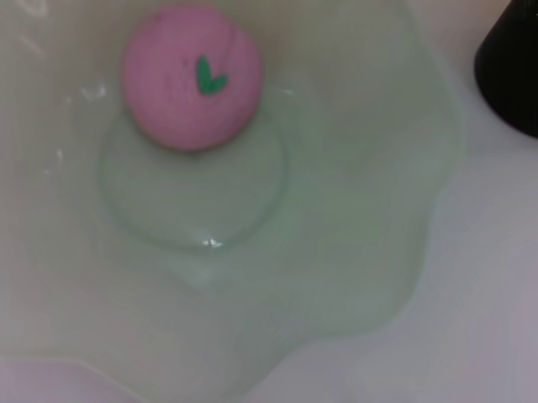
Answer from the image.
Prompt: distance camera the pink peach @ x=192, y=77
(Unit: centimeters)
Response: 22.6 centimeters

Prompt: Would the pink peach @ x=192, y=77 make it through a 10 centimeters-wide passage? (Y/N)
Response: Y

